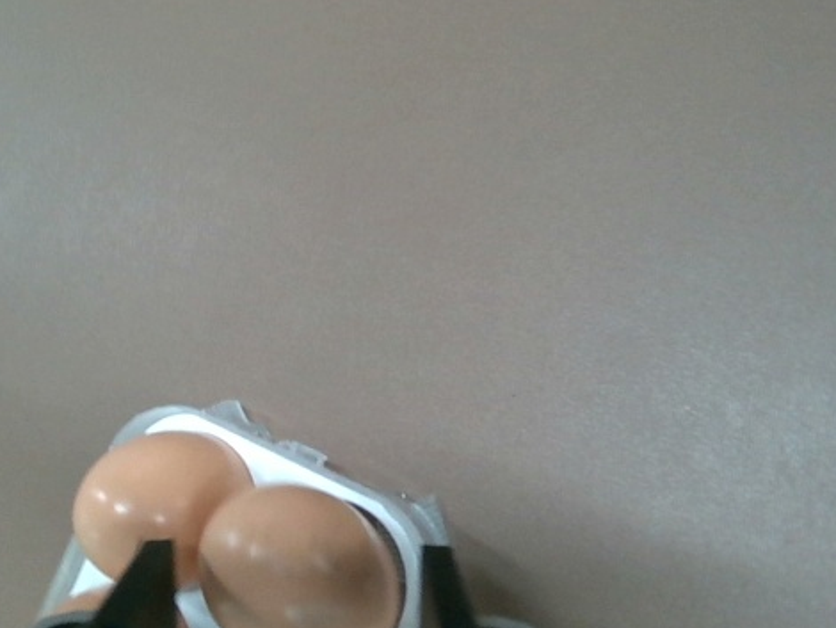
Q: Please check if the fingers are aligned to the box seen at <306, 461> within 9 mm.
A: Nope.
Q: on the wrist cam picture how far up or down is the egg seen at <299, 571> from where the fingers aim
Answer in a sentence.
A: Moving 11 mm up aligns it.
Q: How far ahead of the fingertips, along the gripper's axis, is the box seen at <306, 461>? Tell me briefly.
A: Close to 28 mm.
